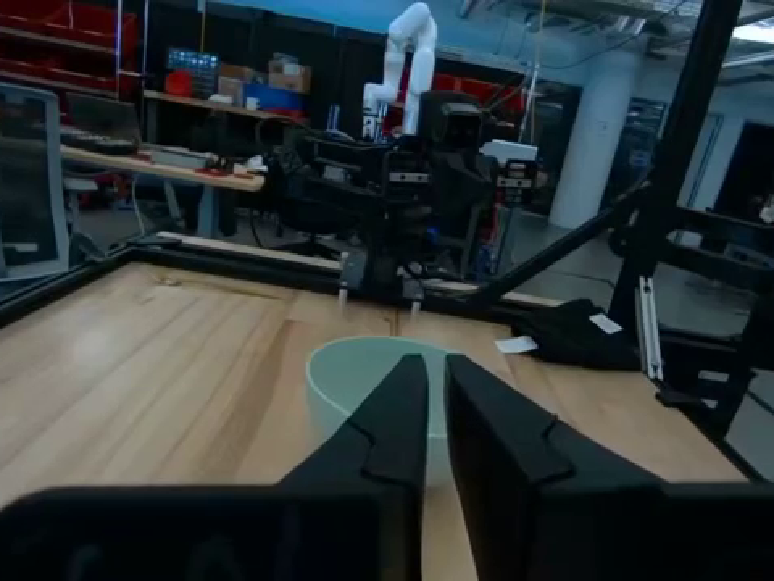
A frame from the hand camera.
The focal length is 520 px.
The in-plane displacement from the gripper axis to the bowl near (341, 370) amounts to 4.9 cm left and 12.9 cm down.
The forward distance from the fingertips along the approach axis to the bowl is 25.0 cm.
